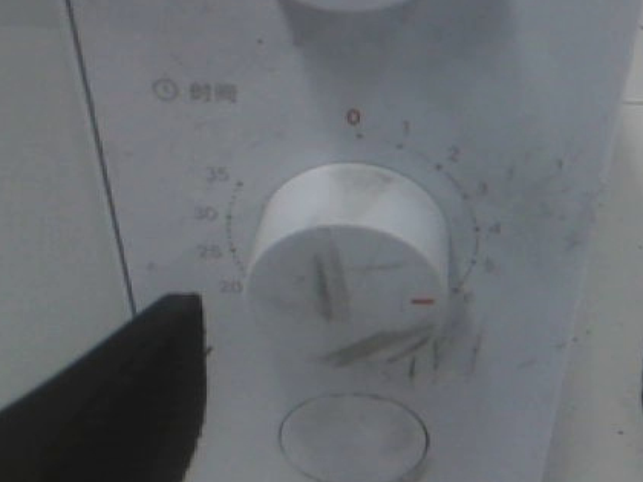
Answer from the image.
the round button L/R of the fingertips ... left
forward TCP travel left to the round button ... 4.8cm
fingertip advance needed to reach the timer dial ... 1.5cm
